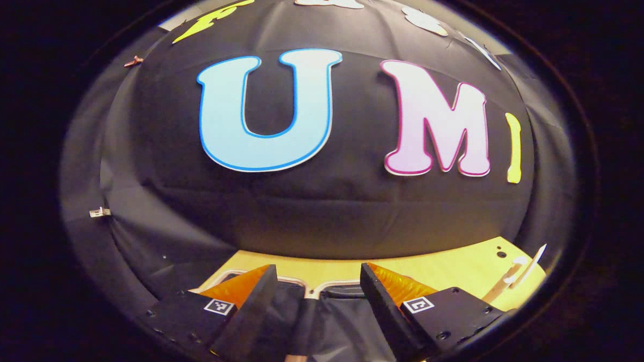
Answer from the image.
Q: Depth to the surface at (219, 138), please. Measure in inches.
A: About 11.6 in.
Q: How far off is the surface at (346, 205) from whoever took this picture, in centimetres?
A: About 35.6 cm.
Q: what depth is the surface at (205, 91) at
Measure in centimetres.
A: About 26.2 cm.
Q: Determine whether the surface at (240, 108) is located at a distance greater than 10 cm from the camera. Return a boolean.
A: True
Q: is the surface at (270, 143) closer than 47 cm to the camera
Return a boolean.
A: True
